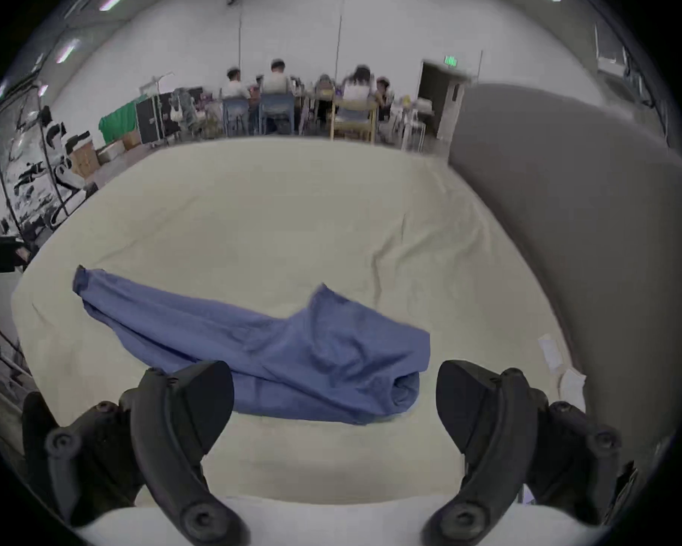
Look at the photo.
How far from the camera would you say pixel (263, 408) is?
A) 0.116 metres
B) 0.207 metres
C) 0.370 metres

B

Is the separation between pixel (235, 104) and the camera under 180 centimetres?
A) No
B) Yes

A

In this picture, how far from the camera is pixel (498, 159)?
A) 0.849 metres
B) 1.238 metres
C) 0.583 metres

C

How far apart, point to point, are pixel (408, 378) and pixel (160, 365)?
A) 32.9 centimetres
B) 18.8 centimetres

A

